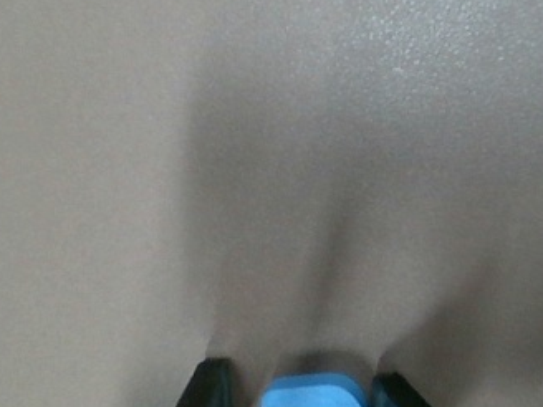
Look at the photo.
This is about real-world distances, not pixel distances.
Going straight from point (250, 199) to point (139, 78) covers 3.9 cm.
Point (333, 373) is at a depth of 15.2 cm.
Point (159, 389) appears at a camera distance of 16.7 cm.
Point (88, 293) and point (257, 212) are 4.9 cm apart.
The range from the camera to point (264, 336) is 15.8 cm.
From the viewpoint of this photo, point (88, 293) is 16.8 cm away.
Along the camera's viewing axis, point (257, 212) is 15.4 cm out.
